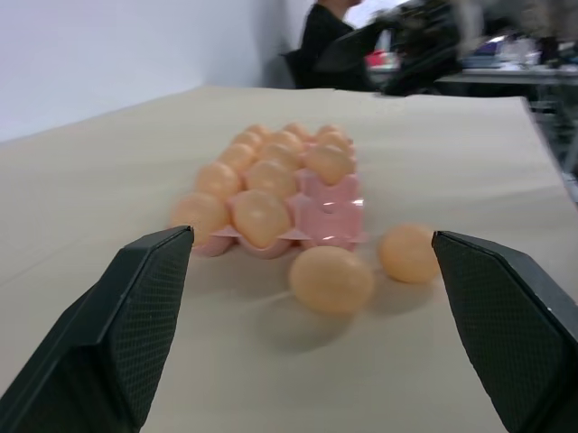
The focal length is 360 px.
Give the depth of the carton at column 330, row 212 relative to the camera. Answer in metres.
approximately 0.28 metres
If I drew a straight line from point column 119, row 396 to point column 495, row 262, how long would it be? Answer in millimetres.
approximately 77 millimetres
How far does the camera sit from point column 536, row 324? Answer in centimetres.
approximately 6 centimetres
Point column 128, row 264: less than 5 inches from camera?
yes
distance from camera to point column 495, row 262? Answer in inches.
approximately 3 inches
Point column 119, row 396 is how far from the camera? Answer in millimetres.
approximately 62 millimetres
